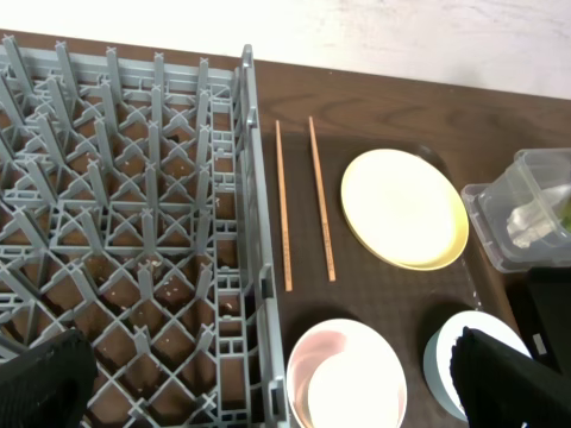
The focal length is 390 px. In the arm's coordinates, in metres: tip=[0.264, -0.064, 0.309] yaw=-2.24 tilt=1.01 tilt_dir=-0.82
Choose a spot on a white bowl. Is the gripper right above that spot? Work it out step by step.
White bowl: at (340, 337)
Going straight down, the gripper lands at: (186, 418)
Offset right in the image ≈ 0.144 m
Offset up in the image ≈ 0.077 m
Image right, in the arm's axes = (cos(yaw), sin(yaw)) = (cos(-2.24), sin(-2.24)) = (-0.620, -0.784)
Image up, in the arm's axes = (-sin(yaw), cos(yaw)) = (0.784, -0.620)
Move = offset right × image right + offset up × image up = 0.144 × (-0.620, -0.784) + 0.077 × (0.784, -0.620) = (-0.029, -0.161) m
Target = tip + move = (0.264, -0.064) + (-0.029, -0.161) = (0.235, -0.225) m
Length of the move = √((-0.029)² + (-0.161)²) = 0.164 m
Lined up (within 0.02 m)? 0.164 ≥ 0.02, so no
